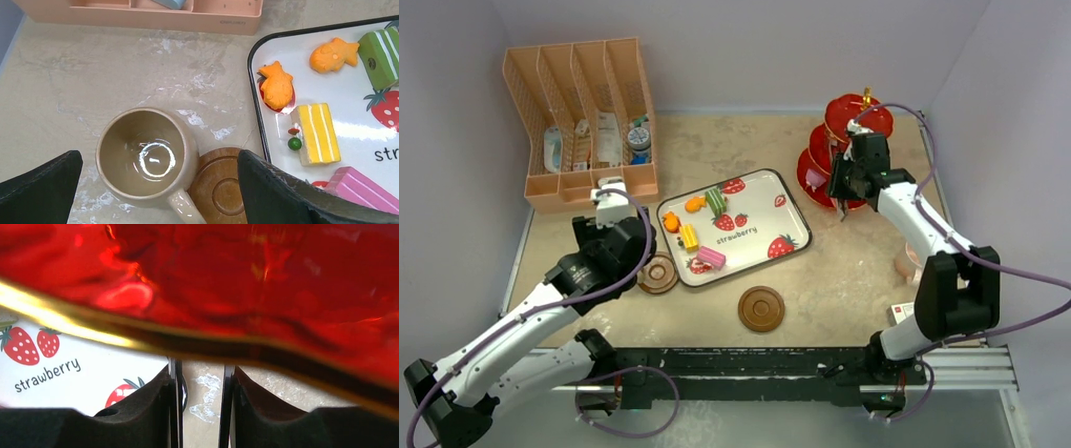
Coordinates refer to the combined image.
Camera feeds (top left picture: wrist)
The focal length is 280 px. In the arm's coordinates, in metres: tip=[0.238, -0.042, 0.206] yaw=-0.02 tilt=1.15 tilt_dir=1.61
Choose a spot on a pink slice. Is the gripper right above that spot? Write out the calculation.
Pink slice: at (364, 189)
Spot straight below the gripper: (177, 174)
Gap right in the picture ~ 0.182 m
Gap up in the picture ~ -0.013 m
Picture right, in the arm's axes = (cos(yaw), sin(yaw)) = (cos(-0.02), sin(-0.02)) = (1.000, -0.020)
Picture up, in the arm's axes = (-sin(yaw), cos(yaw)) = (0.020, 1.000)
Move = gap right * picture right + gap up * picture up = 0.182 * (1.000, -0.020) + (-0.013) * (0.020, 1.000) = (0.182, -0.017) m
New position = tip + move = (0.238, -0.042) + (0.182, -0.017) = (0.420, -0.059) m
Length of the move = sqrt(0.182**2 + (-0.017)**2) = 0.183 m
Lined up (within 0.02 m)? 0.183 >= 0.02, so no
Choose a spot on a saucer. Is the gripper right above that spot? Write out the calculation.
Saucer: at (226, 196)
Spot straight below the gripper: (177, 174)
Gap right in the picture ~ 0.049 m
Gap up in the picture ~ -0.018 m
Picture right, in the arm's axes = (cos(yaw), sin(yaw)) = (cos(-0.02), sin(-0.02)) = (1.000, -0.020)
Picture up, in the arm's axes = (-sin(yaw), cos(yaw)) = (0.020, 1.000)
Move = gap right * picture right + gap up * picture up = 0.049 * (1.000, -0.020) + (-0.018) * (0.020, 1.000) = (0.049, -0.019) m
New position = tip + move = (0.238, -0.042) + (0.049, -0.019) = (0.287, -0.061) m
Length of the move = sqrt(0.049**2 + (-0.019)**2) = 0.053 m
Lined up (within 0.02 m)? 0.053 >= 0.02, so no
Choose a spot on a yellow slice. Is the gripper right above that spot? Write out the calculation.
Yellow slice: at (316, 132)
Spot straight below the gripper: (177, 174)
Gap right in the picture ~ 0.145 m
Gap up in the picture ~ 0.046 m
Picture right, in the arm's axes = (cos(yaw), sin(yaw)) = (cos(-0.02), sin(-0.02)) = (1.000, -0.020)
Picture up, in the arm's axes = (-sin(yaw), cos(yaw)) = (0.020, 1.000)
Move = gap right * picture right + gap up * picture up = 0.145 * (1.000, -0.020) + 0.046 * (0.020, 1.000) = (0.146, 0.043) m
New position = tip + move = (0.238, -0.042) + (0.146, 0.043) = (0.384, 0.001) m
Length of the move = sqrt(0.146**2 + 0.043**2) = 0.152 m
Lined up (within 0.02 m)? 0.152 >= 0.02, so no
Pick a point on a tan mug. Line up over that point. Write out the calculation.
Tan mug: at (144, 154)
Spot straight below the gripper: (177, 174)
Gap right in the picture ~ -0.046 m
Gap up in the picture ~ 0.030 m
Picture right, in the arm's axes = (cos(yaw), sin(yaw)) = (cos(-0.02), sin(-0.02)) = (1.000, -0.020)
Picture up, in the arm's axes = (-sin(yaw), cos(yaw)) = (0.020, 1.000)
Move = gap right * picture right + gap up * picture up = -0.046 * (1.000, -0.020) + 0.030 * (0.020, 1.000) = (-0.045, 0.031) m
New position = tip + move = (0.238, -0.042) + (-0.045, 0.031) = (0.193, -0.011) m
Length of the move = sqrt((-0.045)**2 + 0.031**2) = 0.055 m
Already lined up (within 0.02 m)? 0.055 >= 0.02, so no
